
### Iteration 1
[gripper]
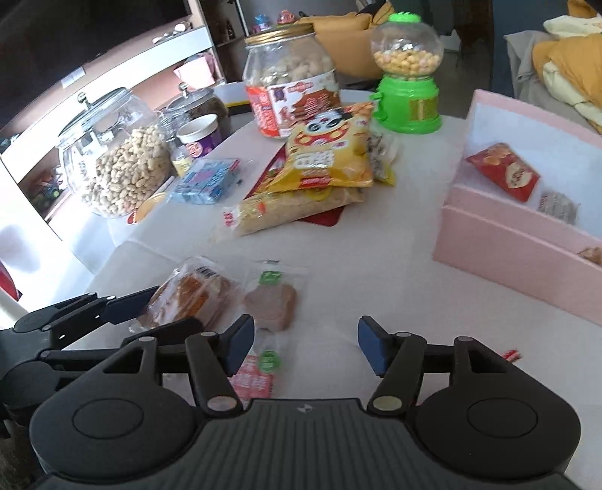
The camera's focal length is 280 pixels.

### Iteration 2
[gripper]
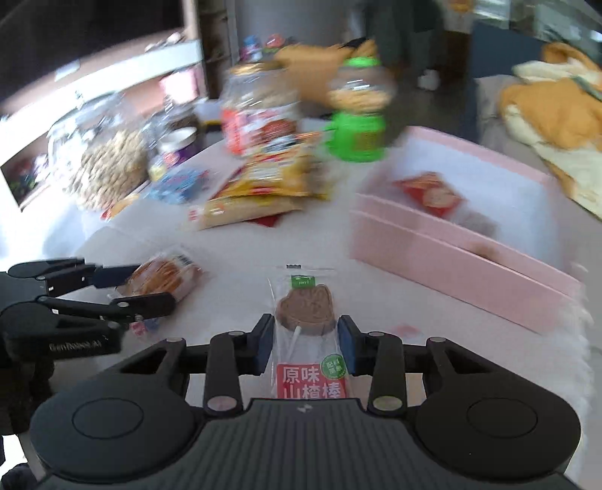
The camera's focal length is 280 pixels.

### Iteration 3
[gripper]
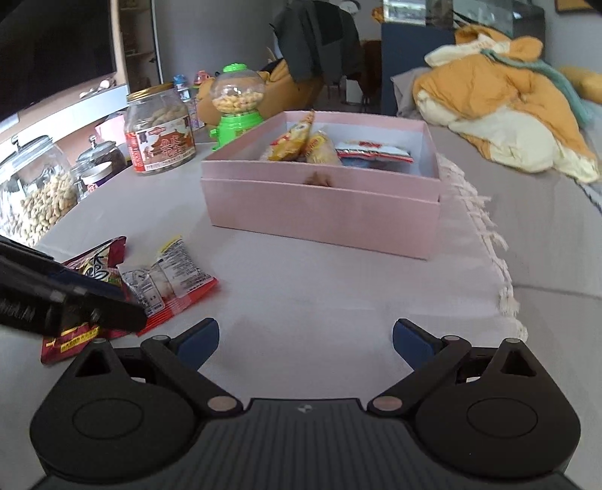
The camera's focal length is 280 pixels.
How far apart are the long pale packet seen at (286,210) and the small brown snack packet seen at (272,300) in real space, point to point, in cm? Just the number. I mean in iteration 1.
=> 7.7
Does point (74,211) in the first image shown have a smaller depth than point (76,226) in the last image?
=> No
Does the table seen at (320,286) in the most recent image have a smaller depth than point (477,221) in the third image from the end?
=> No
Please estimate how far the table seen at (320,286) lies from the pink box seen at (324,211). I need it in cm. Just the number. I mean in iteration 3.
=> 5.8
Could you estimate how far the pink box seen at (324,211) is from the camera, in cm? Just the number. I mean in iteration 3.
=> 21.2
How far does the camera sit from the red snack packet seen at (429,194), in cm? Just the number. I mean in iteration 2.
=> 29.8
